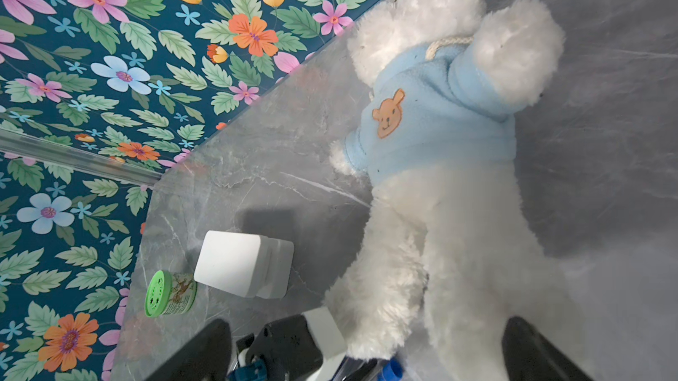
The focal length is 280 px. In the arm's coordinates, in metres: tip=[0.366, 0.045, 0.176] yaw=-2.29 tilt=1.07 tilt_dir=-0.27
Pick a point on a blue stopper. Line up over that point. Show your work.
Blue stopper: at (389, 376)
Going straight down, the gripper lands at: (497, 326)
Offset right in the image ~ -0.087 m
Offset up in the image ~ -0.035 m
Image right, in the arm's axes = (cos(yaw), sin(yaw)) = (cos(-2.29), sin(-2.29)) = (-0.659, -0.752)
Image up, in the arm's axes = (-sin(yaw), cos(yaw)) = (0.752, -0.659)
Move = offset right * image right + offset up * image up = -0.087 * (-0.659, -0.752) + (-0.035) * (0.752, -0.659) = (0.031, 0.088) m
New position = tip + move = (0.366, 0.045) + (0.031, 0.088) = (0.397, 0.133) m
Length of the move = sqrt(0.031**2 + 0.088**2) = 0.093 m
Lined up already (within 0.02 m)? 0.093 >= 0.02, so no
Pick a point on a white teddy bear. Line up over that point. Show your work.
White teddy bear: at (457, 67)
Going straight down, the gripper lands at: (497, 326)
Offset right in the image ~ 0.033 m, after correcting for the viewing angle (in raw pixels, the point is left of the landing spot)
Offset up in the image ~ 0.128 m
Image right, in the arm's axes = (cos(yaw), sin(yaw)) = (cos(-2.29), sin(-2.29)) = (-0.659, -0.752)
Image up, in the arm's axes = (-sin(yaw), cos(yaw)) = (0.752, -0.659)
Move = offset right * image right + offset up * image up = 0.033 * (-0.659, -0.752) + 0.128 * (0.752, -0.659) = (0.075, -0.109) m
New position = tip + move = (0.366, 0.045) + (0.075, -0.109) = (0.441, -0.064) m
Length of the move = sqrt(0.075**2 + (-0.109)**2) = 0.132 m
Lined up already (within 0.02 m)? 0.132 >= 0.02, so no
